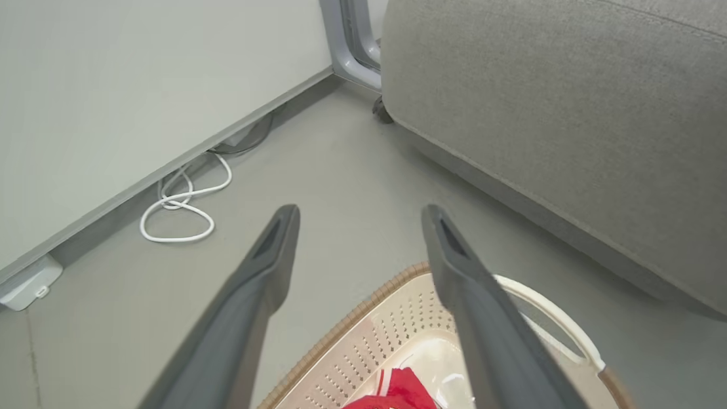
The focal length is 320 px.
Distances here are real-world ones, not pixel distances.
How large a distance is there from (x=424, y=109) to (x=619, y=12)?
239 mm

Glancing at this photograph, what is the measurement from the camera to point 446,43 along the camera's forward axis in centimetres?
35.3

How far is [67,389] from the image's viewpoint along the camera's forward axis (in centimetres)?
44.3

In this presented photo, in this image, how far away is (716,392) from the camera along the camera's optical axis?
34.1cm

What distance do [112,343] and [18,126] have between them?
32.9 cm

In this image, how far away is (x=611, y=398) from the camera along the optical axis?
238mm

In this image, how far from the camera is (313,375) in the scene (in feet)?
0.970

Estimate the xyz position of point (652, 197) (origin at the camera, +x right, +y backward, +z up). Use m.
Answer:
(0.260, -0.272, 0.006)

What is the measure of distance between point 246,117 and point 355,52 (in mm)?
296

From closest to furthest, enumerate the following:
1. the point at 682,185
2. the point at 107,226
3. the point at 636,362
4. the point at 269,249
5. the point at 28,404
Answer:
the point at 269,249 < the point at 682,185 < the point at 636,362 < the point at 28,404 < the point at 107,226

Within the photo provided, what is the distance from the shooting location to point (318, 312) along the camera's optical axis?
0.468 m

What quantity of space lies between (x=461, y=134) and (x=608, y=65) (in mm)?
183

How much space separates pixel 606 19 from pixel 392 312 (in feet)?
1.068

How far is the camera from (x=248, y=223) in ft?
1.892

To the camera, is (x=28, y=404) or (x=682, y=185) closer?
(x=682, y=185)

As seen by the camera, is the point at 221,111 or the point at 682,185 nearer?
the point at 682,185

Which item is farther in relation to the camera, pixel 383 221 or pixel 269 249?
pixel 383 221

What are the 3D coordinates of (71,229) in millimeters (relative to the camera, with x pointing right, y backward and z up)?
(-483, -525, -41)

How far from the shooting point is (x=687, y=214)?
0.257m

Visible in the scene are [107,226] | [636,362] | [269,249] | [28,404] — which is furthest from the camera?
[107,226]

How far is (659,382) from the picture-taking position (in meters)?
0.357

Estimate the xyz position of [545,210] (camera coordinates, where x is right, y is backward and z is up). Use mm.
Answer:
(225, -386, -8)

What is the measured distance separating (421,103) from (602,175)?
235 millimetres
